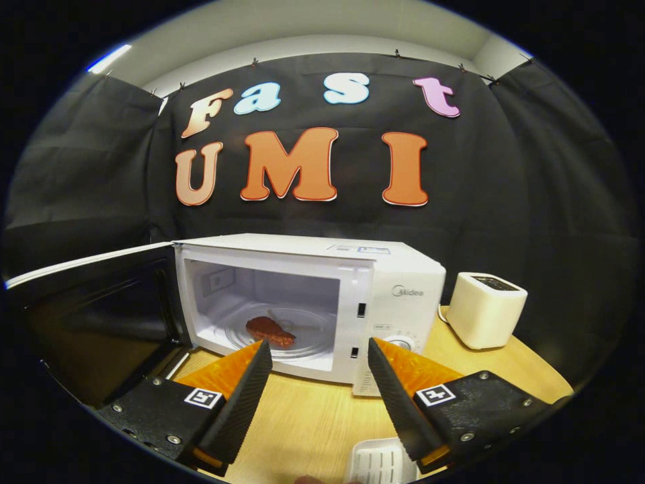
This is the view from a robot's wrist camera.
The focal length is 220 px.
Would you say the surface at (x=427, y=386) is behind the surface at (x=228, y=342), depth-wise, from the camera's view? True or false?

False.

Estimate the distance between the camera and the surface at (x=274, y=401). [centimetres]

23.8

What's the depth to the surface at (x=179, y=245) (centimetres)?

31.4

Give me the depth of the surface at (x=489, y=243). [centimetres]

60.9

